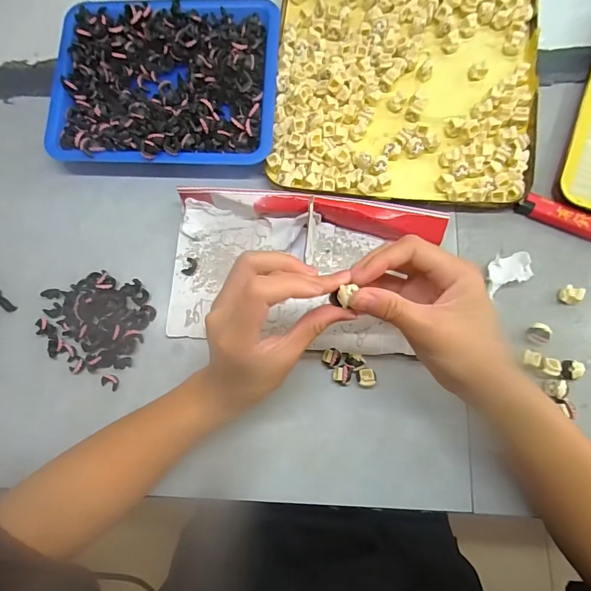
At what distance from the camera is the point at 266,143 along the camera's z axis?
0.352 meters

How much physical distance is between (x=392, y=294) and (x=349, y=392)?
0.121 m

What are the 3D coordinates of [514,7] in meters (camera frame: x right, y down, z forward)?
(0.202, -0.268, 0.395)

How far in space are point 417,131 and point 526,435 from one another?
27.2cm

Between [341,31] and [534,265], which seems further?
[341,31]

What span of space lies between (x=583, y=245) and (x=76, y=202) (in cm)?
47.6

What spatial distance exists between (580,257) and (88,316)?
443mm

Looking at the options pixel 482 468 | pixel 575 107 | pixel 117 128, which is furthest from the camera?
pixel 575 107

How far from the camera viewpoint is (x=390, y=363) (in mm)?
323

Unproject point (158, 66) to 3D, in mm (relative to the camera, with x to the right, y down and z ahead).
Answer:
(-140, -226, 379)

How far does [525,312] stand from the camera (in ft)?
1.113

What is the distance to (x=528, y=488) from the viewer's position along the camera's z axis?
0.280m

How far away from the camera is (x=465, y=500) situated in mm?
301

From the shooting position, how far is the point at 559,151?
14.61 inches

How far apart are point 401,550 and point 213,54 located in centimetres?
50.9

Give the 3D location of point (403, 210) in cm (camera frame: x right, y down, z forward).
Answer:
(9.0, -7.1, 33.4)

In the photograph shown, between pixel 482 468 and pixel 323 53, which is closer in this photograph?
pixel 482 468

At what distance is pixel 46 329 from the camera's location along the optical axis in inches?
12.56

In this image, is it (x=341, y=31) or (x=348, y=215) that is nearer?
(x=348, y=215)

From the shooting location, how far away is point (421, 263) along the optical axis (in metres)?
0.250

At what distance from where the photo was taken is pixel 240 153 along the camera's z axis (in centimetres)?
35.1

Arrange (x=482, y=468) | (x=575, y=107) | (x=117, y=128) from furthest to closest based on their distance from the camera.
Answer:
1. (x=575, y=107)
2. (x=117, y=128)
3. (x=482, y=468)

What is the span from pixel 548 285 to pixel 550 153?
0.125 metres
